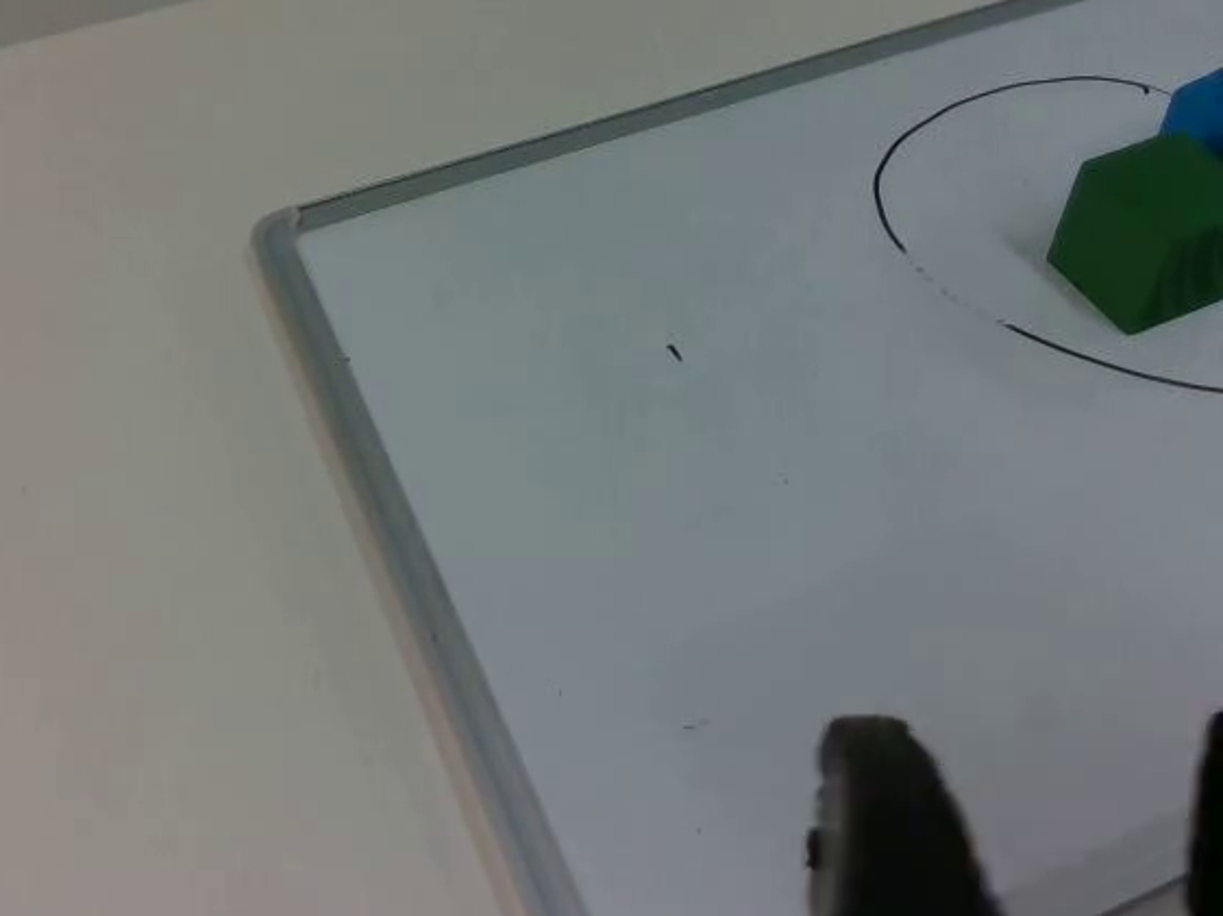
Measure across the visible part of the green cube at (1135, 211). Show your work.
Actual size ≈ 7.0 cm
Edge pixels: (1135, 146), (1135, 331)
Apparent size = 331 - 146 = 185 px
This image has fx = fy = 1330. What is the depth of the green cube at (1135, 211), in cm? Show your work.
Depth = focal length · actual size / apparent size = 1330 · 7.0 / 185 = 50.3 cm
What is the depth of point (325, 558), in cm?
46.8
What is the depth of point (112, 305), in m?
0.559
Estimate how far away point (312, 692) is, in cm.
43.1
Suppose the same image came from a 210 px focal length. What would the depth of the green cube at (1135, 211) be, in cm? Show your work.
Depth = focal length · actual size / apparent size = 210 · 7.0 / 185 = 7.9 cm
